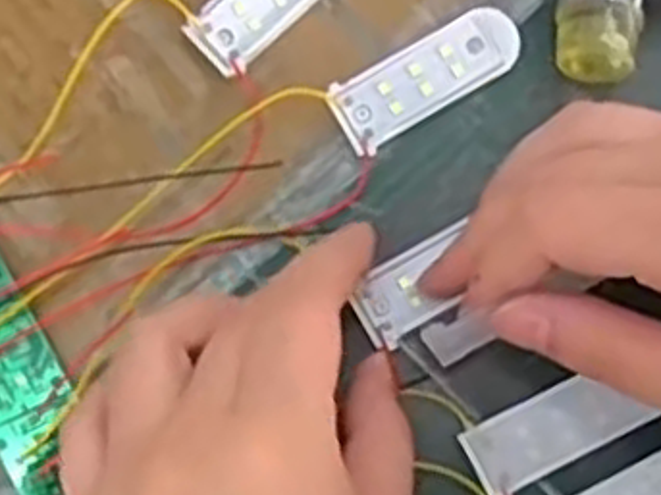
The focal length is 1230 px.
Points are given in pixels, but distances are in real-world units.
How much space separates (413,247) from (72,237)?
95 mm

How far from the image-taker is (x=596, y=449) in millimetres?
326

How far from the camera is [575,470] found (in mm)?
328

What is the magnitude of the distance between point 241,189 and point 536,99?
0.290 feet

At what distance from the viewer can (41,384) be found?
1.088ft

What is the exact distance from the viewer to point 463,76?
0.345m

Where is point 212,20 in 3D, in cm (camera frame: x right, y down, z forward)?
(-3.3, -6.5, 35.3)

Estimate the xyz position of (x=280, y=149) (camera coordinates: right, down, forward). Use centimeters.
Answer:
(-1.4, -2.8, 34.9)

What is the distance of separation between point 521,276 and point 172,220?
10.8 centimetres

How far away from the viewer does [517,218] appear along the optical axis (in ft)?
0.940

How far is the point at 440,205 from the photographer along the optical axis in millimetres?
347

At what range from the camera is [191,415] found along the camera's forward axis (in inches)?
10.80

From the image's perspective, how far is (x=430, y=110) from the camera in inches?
13.66

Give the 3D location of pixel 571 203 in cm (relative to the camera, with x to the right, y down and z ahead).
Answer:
(5.6, -1.0, 27.9)

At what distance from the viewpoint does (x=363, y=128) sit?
1.138ft
